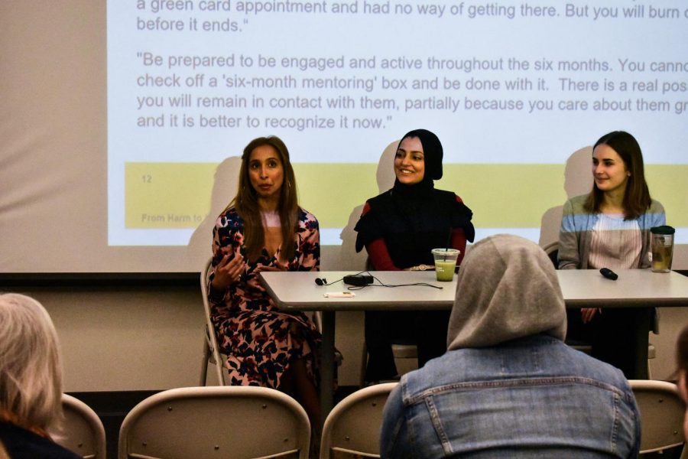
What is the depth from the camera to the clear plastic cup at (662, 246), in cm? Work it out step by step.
Edges: (663, 225), (663, 272)
Actual span parallel to the image plane ~ 18.9 cm
Span in pixels = 272 - 225 = 47 px
Focal length ~ 1530 px
Distance from the camera = focal length * actual span / span in pixels = 1530 * 18.9 / 47 = 615.3 cm
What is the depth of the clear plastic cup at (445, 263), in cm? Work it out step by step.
Edges: (445, 248), (445, 282)
Actual span parallel to the image plane ~ 12.5 cm
Span in pixels = 282 - 248 = 34 px
Distance from the camera = focal length * actual span / span in pixels = 1530 * 12.5 / 34 = 562.5 cm
